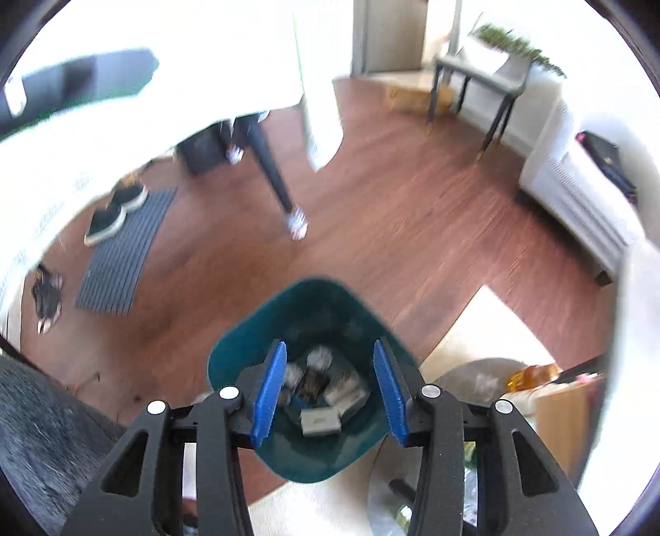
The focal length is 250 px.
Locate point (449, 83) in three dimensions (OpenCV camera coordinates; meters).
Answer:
(0.760, -1.237, 1.112)

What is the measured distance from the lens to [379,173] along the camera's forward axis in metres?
0.88

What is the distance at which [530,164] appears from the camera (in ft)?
2.14

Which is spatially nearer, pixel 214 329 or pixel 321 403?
pixel 321 403

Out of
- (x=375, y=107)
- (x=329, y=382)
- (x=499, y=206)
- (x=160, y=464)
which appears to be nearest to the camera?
(x=160, y=464)

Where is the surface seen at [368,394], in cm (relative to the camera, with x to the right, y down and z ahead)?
(8.6, 25.3, 50.6)

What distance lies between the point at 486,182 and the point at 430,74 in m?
1.91

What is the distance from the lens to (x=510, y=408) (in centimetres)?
6.0

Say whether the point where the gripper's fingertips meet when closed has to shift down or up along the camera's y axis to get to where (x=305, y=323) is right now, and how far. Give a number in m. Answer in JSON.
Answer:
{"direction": "down", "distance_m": 0.045}

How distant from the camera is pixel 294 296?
1.157ft

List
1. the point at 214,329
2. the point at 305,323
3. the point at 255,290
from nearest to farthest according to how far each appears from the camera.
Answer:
the point at 305,323
the point at 214,329
the point at 255,290

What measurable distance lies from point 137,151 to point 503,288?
2.980ft

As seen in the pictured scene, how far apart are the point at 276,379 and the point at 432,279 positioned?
0.65m

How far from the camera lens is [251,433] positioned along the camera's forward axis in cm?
6.1

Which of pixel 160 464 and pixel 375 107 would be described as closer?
pixel 160 464

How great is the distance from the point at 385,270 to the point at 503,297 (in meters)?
0.38

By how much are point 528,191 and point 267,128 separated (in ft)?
4.06

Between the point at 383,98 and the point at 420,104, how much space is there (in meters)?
0.27

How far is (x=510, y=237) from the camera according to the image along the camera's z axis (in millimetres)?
735

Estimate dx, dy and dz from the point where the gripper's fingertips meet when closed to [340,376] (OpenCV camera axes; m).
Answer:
(0.022, 0.180, 0.400)

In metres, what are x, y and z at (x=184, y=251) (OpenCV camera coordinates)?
(-0.471, -0.087, 0.725)

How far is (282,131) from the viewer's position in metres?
1.07

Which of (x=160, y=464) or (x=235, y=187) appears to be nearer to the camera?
(x=160, y=464)

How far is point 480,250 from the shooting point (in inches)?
27.80

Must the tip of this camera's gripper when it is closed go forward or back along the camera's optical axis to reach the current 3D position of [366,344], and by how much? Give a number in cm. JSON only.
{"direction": "forward", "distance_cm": 27.4}

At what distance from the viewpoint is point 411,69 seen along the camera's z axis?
5.760 feet

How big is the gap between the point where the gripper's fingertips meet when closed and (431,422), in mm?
73
